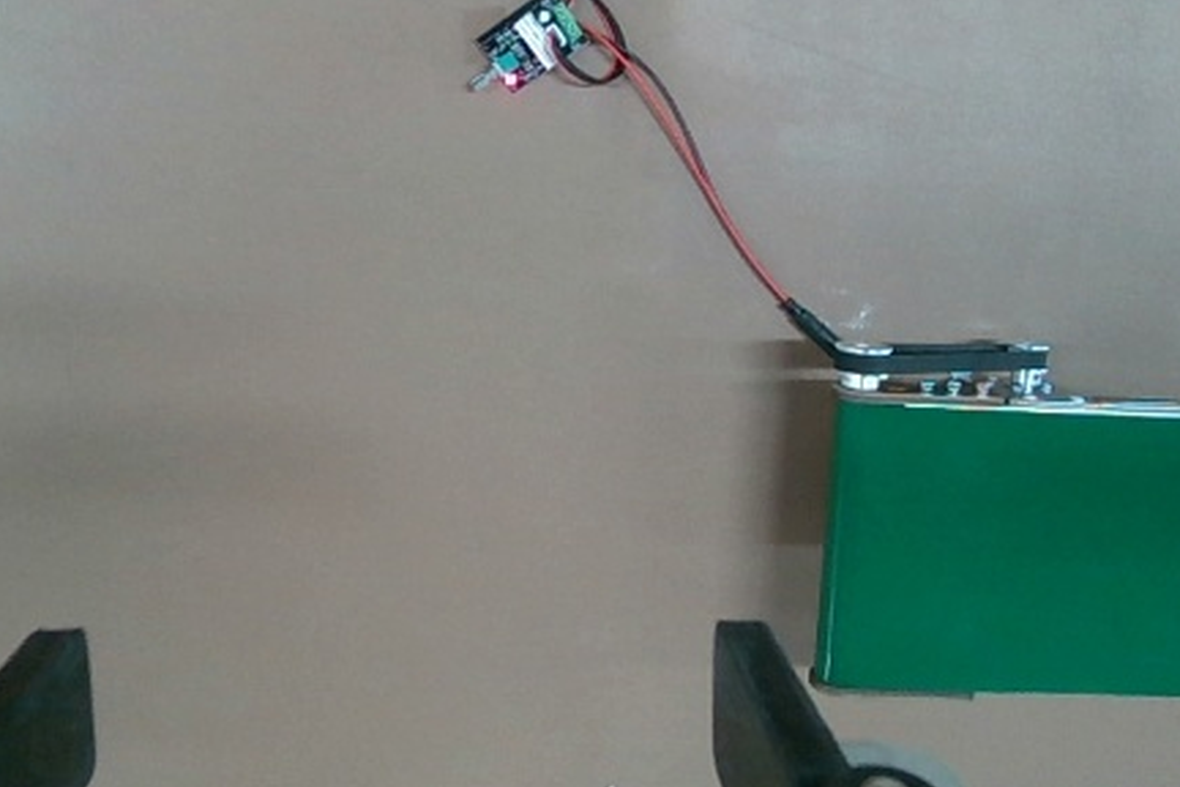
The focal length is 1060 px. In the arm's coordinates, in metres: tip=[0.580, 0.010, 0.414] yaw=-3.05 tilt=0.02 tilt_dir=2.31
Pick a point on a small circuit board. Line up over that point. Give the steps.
Small circuit board: pixel (525, 45)
Where the gripper would land: (449, 283)
Offset right in the picture ≈ 0.044 m
Offset up in the picture ≈ 0.129 m
Picture right, in the arm's axes = (cos(yaw), sin(yaw)) = (cos(-3.05), sin(-3.05)) = (-0.996, -0.091)
Picture up, in the arm's axes = (-sin(yaw), cos(yaw)) = (0.091, -0.996)
Move = offset right * picture right + offset up * picture up = 0.044 * (-0.996, -0.091) + 0.129 * (0.091, -0.996) = (-0.032, -0.132) m
New position = tip + move = (0.580, 0.010) + (-0.032, -0.132) = (0.548, -0.122) m
Distance to move = sqrt((-0.032)^2 + (-0.132)^2) = 0.136 m
Lined up before moving (within 0.02 m)? 0.136 >= 0.02, so no
